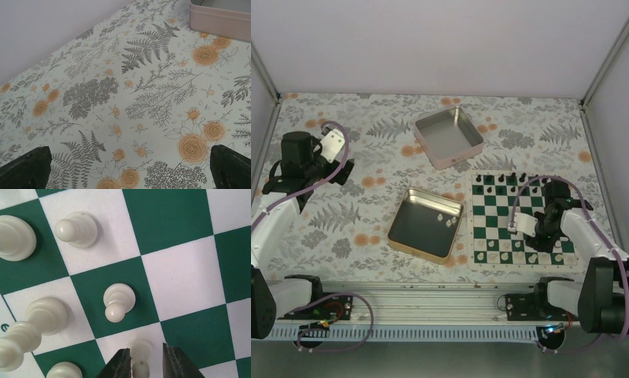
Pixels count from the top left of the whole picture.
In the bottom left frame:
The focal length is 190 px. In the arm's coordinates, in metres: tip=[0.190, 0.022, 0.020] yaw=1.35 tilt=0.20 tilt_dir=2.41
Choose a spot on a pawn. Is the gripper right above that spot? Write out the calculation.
Pawn: pixel (139, 360)
Spot straight below the gripper: (150, 359)
Offset right in the image ≈ -0.006 m
Offset up in the image ≈ -0.001 m
Image right, in the arm's axes = (cos(yaw), sin(yaw)) = (cos(1.35), sin(1.35)) = (0.219, 0.976)
Image up, in the arm's axes = (-sin(yaw), cos(yaw)) = (-0.976, 0.219)
Move = offset right * image right + offset up * image up = -0.006 * (0.219, 0.976) + (-0.001) * (-0.976, 0.219) = (0.000, -0.006) m
New position = tip + move = (0.190, 0.022) + (0.000, -0.006) = (0.190, 0.016) m
Distance to move = sqrt(0.000^2 + (-0.006)^2) = 0.006 m
Lined up (within 0.02 m)? 0.006 < 0.02, so yes
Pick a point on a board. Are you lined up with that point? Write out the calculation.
Board: pixel (249, 247)
Spot straight below the gripper: (150, 359)
Offset right in the image ≈ 0.050 m
Offset up in the image ≈ 0.052 m
Image right, in the arm's axes = (cos(yaw), sin(yaw)) = (cos(1.35), sin(1.35)) = (0.219, 0.976)
Image up, in the arm's axes = (-sin(yaw), cos(yaw)) = (-0.976, 0.219)
Move = offset right * image right + offset up * image up = 0.050 * (0.219, 0.976) + 0.052 * (-0.976, 0.219) = (-0.040, 0.060) m
New position = tip + move = (0.190, 0.022) + (-0.040, 0.060) = (0.150, 0.082) m
Distance to move = sqrt((-0.040)^2 + 0.060^2) = 0.072 m
Lined up (within 0.02 m)? 0.072 >= 0.02, so no
